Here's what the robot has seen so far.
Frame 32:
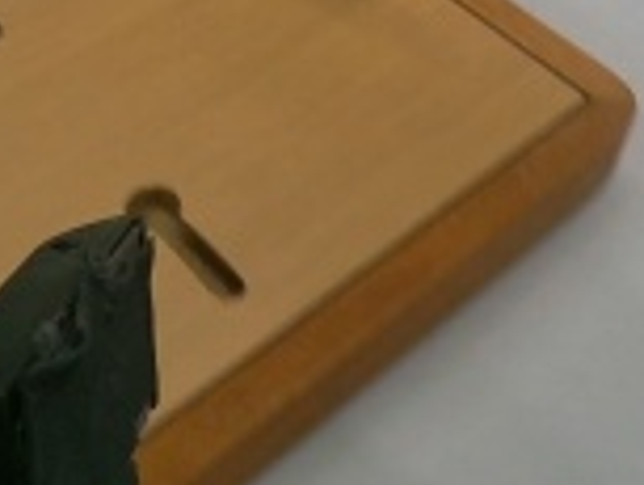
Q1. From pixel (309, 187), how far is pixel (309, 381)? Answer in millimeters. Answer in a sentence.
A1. I'd say 38mm.

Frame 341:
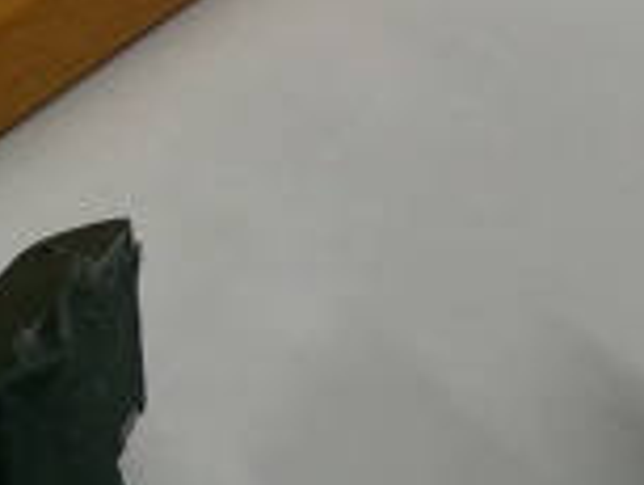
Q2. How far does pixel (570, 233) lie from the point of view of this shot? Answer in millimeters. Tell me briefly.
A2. Roughly 136mm.

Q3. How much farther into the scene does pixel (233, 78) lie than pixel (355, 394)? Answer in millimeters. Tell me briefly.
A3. Looks like 31mm.

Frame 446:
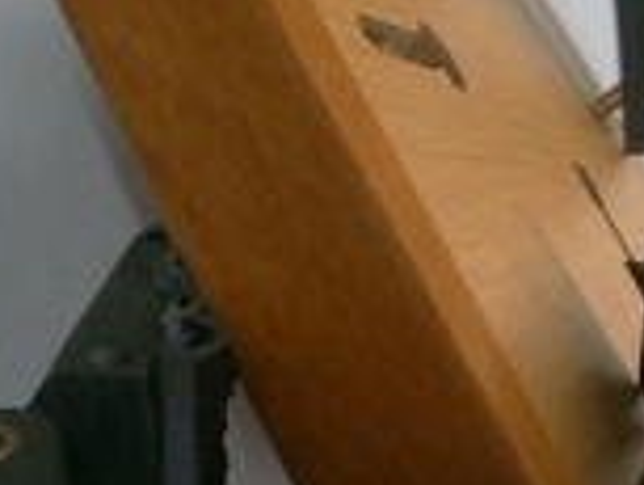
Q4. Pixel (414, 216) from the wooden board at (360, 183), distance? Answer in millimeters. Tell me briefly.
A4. Just about 5mm.

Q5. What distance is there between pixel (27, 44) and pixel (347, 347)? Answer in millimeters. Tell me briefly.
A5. Approximately 115mm.

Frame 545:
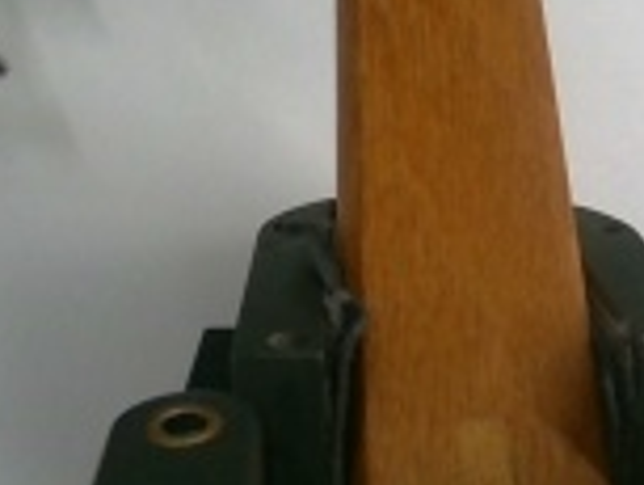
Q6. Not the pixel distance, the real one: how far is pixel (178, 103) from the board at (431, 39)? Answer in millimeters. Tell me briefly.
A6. Looks like 178mm.

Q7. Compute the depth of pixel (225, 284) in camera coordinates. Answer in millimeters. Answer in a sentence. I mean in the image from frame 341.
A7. I'd estimate 138mm.

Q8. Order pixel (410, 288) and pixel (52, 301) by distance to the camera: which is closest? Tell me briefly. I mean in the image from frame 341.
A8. Should be pixel (52, 301).

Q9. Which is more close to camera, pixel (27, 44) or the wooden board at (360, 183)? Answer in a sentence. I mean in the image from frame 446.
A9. The nearer one is the wooden board at (360, 183).

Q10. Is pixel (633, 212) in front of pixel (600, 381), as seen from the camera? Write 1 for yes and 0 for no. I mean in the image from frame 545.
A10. 0

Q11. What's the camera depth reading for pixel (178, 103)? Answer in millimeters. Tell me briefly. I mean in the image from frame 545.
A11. 271mm, roughly.

